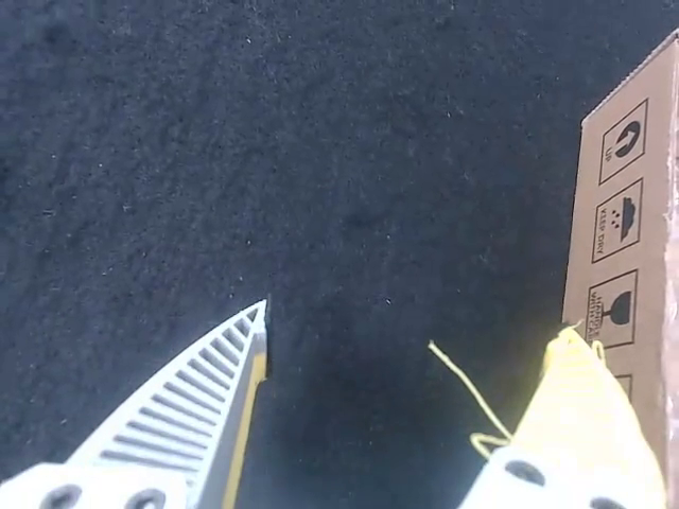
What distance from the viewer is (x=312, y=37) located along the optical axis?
0.19m

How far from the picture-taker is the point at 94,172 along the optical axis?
166 millimetres

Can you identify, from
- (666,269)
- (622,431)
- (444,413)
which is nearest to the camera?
(622,431)

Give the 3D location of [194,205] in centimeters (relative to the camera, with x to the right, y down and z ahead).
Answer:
(-4.6, -1.5, 16.7)

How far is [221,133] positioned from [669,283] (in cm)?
14.5

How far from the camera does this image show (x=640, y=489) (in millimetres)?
72

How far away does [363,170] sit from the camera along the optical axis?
179 millimetres

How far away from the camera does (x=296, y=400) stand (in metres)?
0.15

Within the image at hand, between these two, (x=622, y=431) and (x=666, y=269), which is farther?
(x=666, y=269)

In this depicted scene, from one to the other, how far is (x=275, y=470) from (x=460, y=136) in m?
0.14

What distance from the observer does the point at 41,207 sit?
16.0 centimetres

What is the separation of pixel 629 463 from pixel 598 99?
0.564 ft

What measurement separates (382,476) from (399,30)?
0.17 meters

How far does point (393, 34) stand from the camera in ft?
0.66

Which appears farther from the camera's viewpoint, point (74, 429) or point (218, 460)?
point (74, 429)

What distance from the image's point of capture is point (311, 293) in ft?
0.54

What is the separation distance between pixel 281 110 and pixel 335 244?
0.184 ft

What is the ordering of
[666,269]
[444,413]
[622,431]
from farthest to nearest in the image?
[444,413] → [666,269] → [622,431]

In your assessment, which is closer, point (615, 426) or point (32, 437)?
point (615, 426)

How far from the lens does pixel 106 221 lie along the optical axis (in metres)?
0.16

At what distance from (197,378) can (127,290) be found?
0.223ft

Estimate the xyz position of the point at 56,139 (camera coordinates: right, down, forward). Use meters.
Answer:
(-0.094, -0.038, 0.168)

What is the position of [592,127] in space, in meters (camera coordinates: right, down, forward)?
(0.102, -0.046, 0.185)
